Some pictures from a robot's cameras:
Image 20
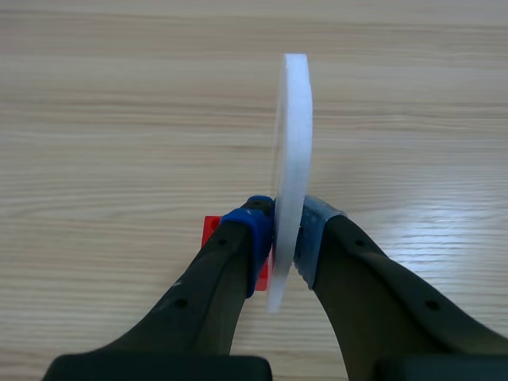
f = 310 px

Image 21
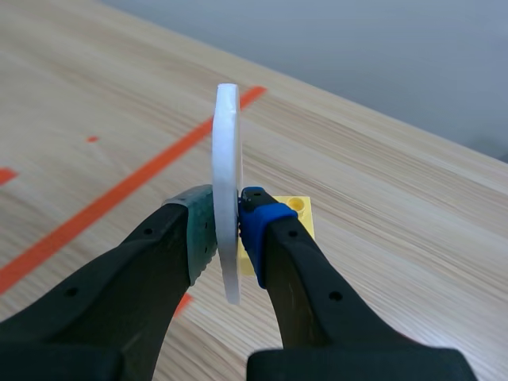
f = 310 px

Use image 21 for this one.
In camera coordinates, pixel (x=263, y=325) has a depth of 23.3 cm.
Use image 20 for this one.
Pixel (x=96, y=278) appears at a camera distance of 17.8 cm.
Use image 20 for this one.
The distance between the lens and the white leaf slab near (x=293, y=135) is 10.0 cm.
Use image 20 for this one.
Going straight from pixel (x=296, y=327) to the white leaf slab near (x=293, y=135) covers 11.2 cm.
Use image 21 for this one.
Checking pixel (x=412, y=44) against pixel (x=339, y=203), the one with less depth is pixel (x=339, y=203).
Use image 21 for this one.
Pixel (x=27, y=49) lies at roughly 46.0 cm from the camera.
